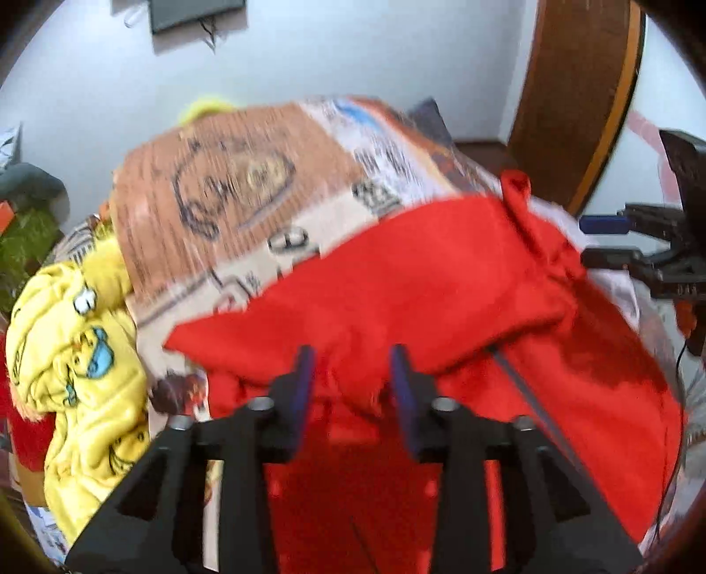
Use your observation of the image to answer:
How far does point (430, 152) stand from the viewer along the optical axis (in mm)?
526

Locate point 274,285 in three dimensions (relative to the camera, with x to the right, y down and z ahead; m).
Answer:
(-0.086, 0.002, 0.289)

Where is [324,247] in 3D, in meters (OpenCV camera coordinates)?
(-0.037, -0.048, 0.349)

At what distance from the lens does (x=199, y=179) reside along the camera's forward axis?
14.38 inches

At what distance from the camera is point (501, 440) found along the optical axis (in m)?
0.064

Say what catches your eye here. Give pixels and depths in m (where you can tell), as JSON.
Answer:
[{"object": "printed cover", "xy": [230, 186], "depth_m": 0.396}, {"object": "large red garment", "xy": [424, 283], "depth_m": 0.248}, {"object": "wooden door", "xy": [583, 102]}, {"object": "yellow cartoon-print garment", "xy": [84, 362]}]

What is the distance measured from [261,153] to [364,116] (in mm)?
229

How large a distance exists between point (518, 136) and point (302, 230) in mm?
2243

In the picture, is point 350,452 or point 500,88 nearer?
point 350,452

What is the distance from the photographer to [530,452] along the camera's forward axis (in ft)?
0.172

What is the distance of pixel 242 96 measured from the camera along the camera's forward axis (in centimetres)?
94.9

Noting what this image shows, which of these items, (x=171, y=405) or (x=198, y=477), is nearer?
(x=198, y=477)

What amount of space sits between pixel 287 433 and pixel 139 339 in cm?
35.0

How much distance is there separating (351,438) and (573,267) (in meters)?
0.324

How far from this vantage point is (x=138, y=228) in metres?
0.303

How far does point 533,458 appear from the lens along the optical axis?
50 millimetres

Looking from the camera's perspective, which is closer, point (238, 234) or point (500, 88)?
point (238, 234)

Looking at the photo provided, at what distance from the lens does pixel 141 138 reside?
0.822 m
